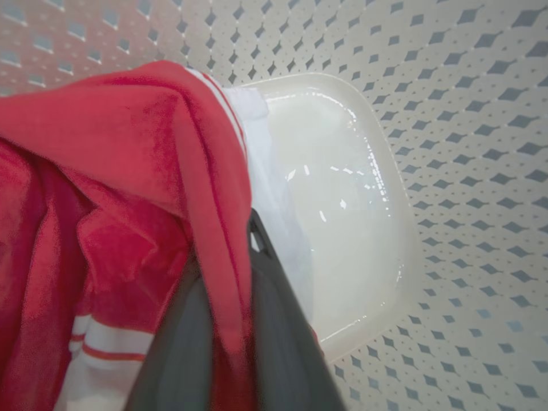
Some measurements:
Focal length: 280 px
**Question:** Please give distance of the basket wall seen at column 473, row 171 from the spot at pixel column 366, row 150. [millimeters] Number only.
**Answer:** 62

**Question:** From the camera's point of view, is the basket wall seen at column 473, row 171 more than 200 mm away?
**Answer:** No

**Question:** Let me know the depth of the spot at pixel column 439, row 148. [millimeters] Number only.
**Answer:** 145

